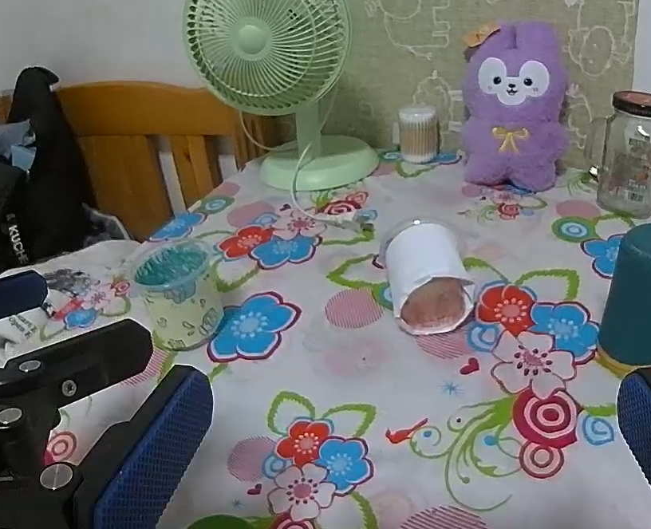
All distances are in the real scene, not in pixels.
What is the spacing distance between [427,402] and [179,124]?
2.401ft

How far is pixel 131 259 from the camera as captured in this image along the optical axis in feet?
1.816

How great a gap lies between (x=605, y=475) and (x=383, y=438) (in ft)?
0.482

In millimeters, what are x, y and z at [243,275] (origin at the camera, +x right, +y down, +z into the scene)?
(-84, 12, 499)

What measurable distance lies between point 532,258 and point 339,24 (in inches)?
13.11

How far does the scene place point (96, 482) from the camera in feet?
0.245

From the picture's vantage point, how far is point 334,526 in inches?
10.25

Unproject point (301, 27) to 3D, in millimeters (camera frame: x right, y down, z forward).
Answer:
(-34, -260, 502)

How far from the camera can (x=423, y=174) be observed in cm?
65.7

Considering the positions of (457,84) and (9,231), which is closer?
(457,84)

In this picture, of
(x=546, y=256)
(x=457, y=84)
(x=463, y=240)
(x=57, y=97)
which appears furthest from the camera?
(x=57, y=97)

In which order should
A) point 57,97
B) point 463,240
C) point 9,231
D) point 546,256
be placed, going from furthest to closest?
point 57,97 → point 9,231 → point 463,240 → point 546,256

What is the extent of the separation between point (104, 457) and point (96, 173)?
1.125m

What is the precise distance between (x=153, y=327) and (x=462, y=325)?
263mm

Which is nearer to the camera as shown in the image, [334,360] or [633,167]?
[334,360]

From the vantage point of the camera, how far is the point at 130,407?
35.9 centimetres

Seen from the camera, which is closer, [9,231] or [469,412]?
[469,412]

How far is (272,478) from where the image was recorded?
0.295 metres

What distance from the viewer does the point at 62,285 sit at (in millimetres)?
676

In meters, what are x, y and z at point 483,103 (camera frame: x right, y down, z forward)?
(0.194, -0.202, 0.568)

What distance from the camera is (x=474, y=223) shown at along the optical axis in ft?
1.745

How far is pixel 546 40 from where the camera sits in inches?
21.13

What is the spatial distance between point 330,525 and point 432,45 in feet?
2.026
